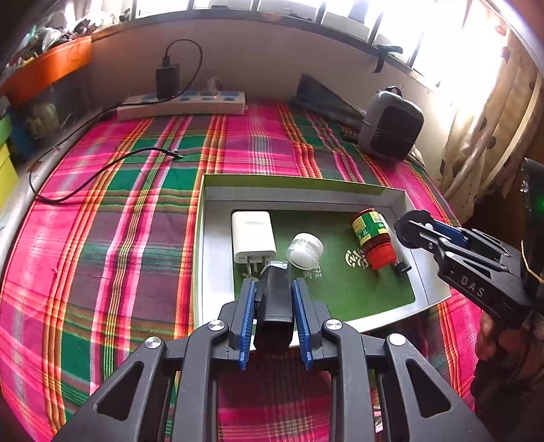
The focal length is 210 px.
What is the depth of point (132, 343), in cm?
11.3
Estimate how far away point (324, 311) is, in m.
0.088
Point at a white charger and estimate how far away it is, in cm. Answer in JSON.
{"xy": [252, 235], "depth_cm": 16.5}
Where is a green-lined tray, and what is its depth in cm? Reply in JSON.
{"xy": [425, 289], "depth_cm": 18.9}
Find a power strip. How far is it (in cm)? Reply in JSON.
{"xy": [184, 104], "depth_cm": 30.2}
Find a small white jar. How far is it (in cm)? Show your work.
Location: (304, 250)
Edges: (297, 267), (313, 235)
Apparent span = √((313 − 297)² + (267 − 235)²) = 36 px
Actual span ≈ 3.0 cm
Distance = focal length × actual span / apparent span = 210 × 3.0 / 36 = 17.5 cm
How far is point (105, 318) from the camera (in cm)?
11.6
